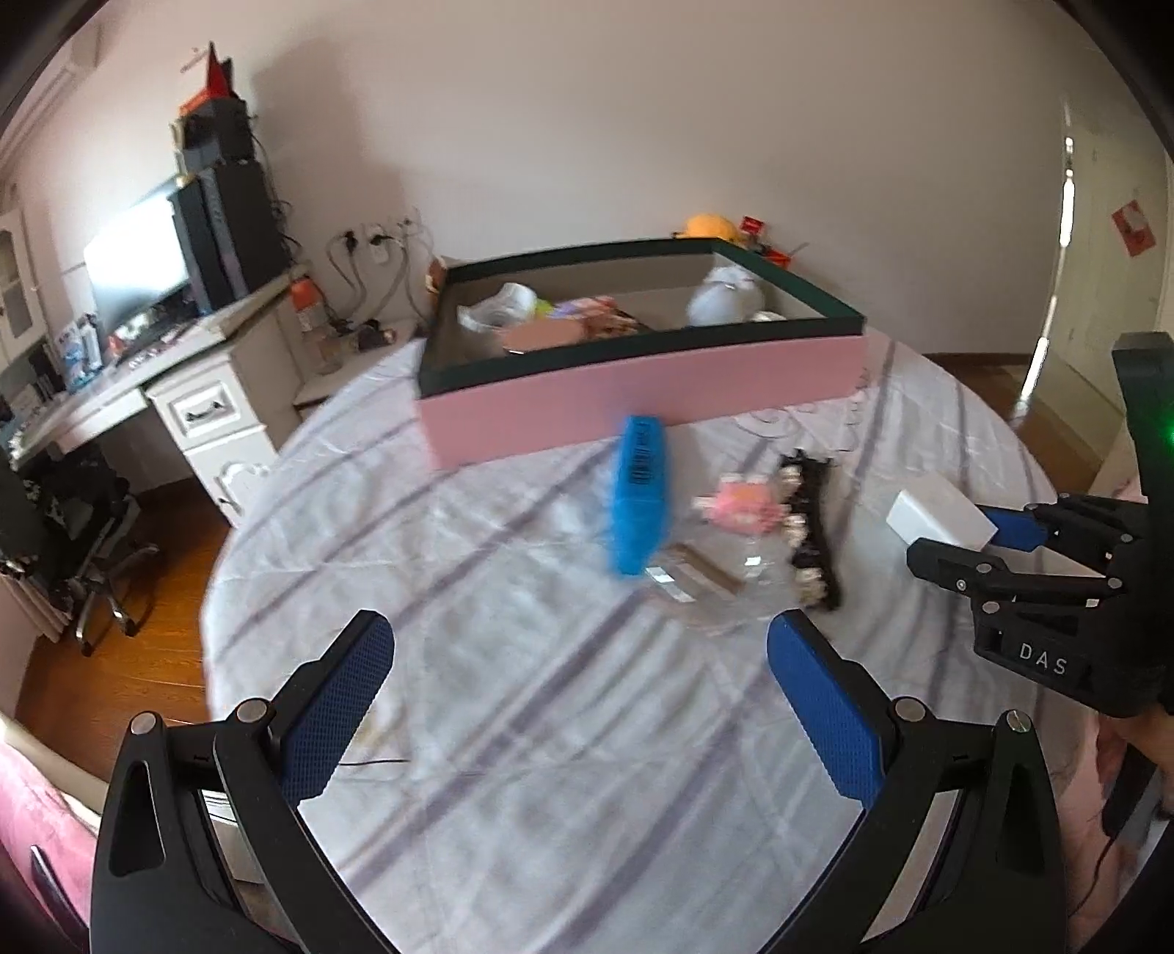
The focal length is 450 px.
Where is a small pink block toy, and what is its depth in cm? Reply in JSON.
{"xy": [742, 505], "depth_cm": 18.2}
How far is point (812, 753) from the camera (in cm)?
11.2
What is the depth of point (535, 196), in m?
1.089
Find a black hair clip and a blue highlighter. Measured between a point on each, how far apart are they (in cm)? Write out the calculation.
Black hair clip: at (807, 529), depth ≈ 17.5 cm
Blue highlighter: at (640, 503), depth ≈ 18.4 cm
Gap in the image plane ≈ 7.3 cm
Depth gap = 18.4 − 17.5 = 0.9 cm
Straight-line distance = √(gap in the image plane² + depth gap²) = √(7.3² + 0.9²) = 7.4 cm
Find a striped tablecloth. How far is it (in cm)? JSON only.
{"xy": [513, 734], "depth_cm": 13.2}
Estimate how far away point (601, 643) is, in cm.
15.6
